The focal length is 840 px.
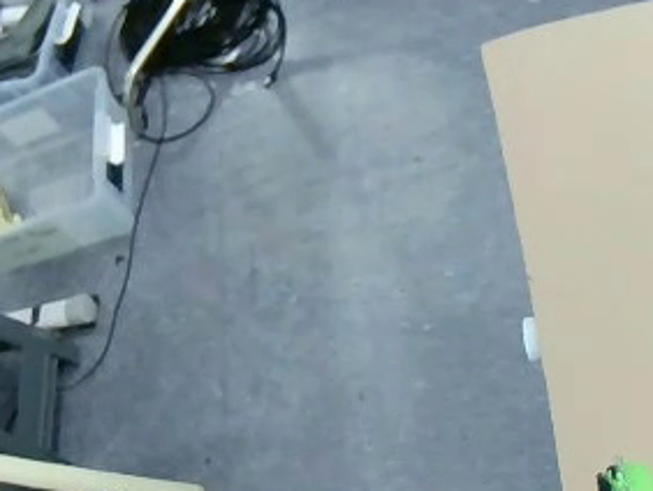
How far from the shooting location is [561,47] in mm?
552

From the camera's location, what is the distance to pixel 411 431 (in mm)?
1374

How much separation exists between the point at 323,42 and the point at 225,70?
0.235 meters

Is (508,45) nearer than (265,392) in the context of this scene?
Yes

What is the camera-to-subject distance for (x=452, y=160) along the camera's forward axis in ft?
5.118

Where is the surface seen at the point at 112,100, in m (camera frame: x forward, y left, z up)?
(1.780, 0.468, 0.318)

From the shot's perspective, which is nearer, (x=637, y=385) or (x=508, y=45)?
(x=637, y=385)

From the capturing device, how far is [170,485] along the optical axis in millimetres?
1392

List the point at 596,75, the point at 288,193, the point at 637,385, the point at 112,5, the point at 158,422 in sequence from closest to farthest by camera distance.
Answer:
the point at 637,385
the point at 596,75
the point at 158,422
the point at 288,193
the point at 112,5

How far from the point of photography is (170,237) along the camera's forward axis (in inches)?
67.96

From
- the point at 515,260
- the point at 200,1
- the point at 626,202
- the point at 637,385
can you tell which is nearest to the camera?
the point at 637,385

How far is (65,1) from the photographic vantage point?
1972mm

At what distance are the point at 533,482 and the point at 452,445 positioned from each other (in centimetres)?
14.9

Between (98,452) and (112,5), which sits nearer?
(98,452)

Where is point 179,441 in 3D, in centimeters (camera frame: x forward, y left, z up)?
(151.7, 27.4, -36.3)

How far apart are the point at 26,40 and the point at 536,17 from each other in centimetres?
122.0

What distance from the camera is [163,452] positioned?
1.521 meters

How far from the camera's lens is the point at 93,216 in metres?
1.724

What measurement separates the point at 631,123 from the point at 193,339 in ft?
3.957

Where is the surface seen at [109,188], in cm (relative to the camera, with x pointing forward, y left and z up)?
(169.8, 44.8, 11.9)

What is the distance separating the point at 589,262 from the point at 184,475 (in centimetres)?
116.0

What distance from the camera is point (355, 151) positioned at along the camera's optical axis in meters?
1.647

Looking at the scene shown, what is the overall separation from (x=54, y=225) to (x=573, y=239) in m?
1.446
